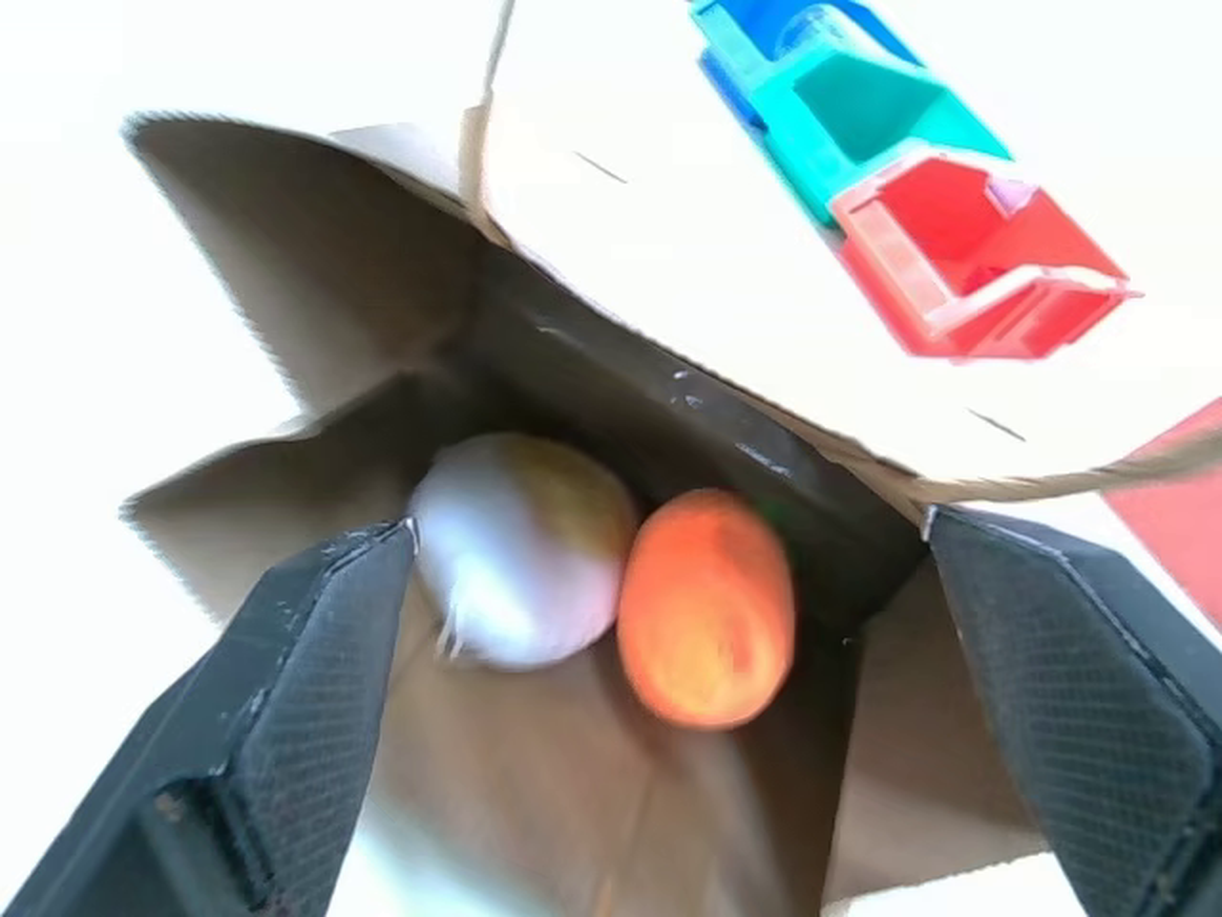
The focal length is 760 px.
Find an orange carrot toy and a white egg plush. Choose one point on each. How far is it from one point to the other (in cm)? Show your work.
Orange carrot toy: at (707, 600), depth ≈ 20.0 cm
White egg plush: at (531, 488), depth ≈ 21.9 cm
Offset in the image plane ≈ 5.6 cm
Depth offset = 21.9 - 20.0 = 1.9 cm
Total distance = √(offset in the image plane² + depth offset²) = √(5.6² + 1.9²) = 5.9 cm
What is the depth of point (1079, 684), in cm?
6.8
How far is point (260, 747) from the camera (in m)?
0.060
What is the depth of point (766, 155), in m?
0.592
